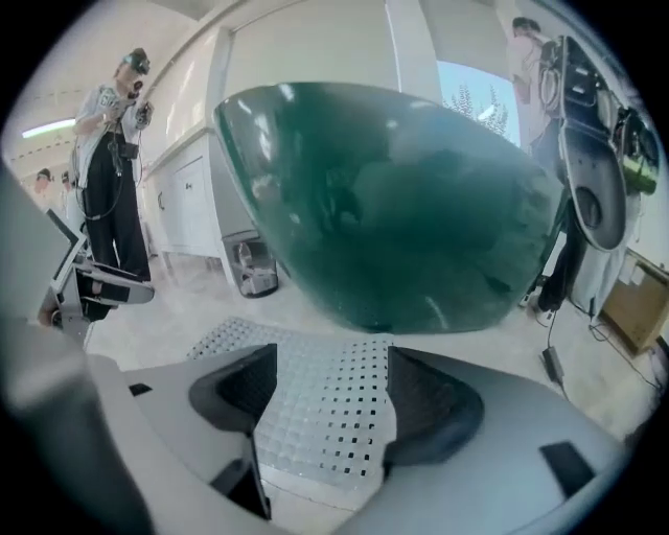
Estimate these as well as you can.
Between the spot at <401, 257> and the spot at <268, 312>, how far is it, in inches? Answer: 19.8 inches
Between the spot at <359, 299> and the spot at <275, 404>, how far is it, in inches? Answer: 12.2 inches
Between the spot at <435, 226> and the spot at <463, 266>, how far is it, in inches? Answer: 5.0 inches
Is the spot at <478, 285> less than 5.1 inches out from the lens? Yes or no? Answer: no
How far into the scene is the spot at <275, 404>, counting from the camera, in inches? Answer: 10.2 inches
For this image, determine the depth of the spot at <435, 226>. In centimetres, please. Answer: 25.1 centimetres
